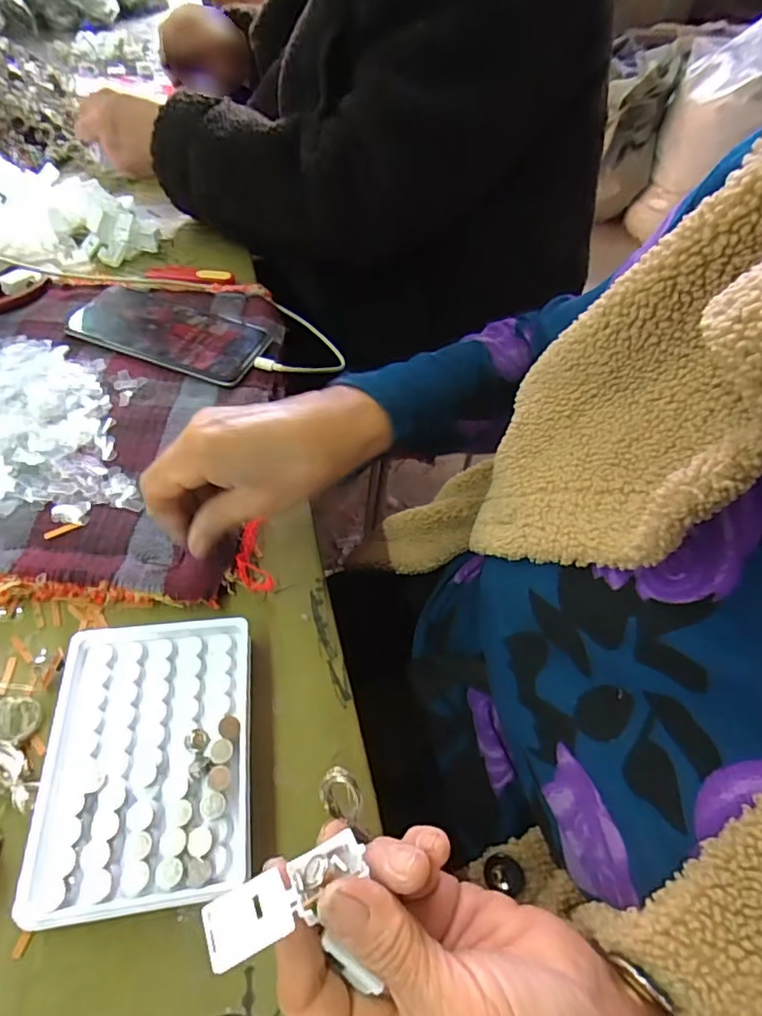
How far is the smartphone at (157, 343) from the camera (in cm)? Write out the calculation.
Opposite edges: (77, 309), (252, 368)
Physical span parallel to the image plane: about 15.9 cm
Span in the image = sqrt((252 - 77)^2 + (368 - 309)^2) = 185 px
Focal length: about 560 px
Distance = focal length * physical span / span in the image = 560 * 15.9 / 185 = 48.1 cm
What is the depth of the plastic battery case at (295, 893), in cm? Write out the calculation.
Opposite edges: (206, 944), (365, 850)
Physical span parallel to the image plane: about 6.4 cm
Span in the image = sqrt((365 - 206)^2 + (944 - 850)^2) = 185 px
Distance = focal length * physical span / span in the image = 560 * 6.4 / 185 = 19.4 cm
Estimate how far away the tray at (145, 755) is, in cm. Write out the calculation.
Opposite edges: (131, 626), (131, 916)
Physical span parallel to the image plane: about 14.6 cm
Span in the image = 916 - 626 = 290 px
Distance = focal length * physical span / span in the image = 560 * 14.6 / 290 = 28.2 cm
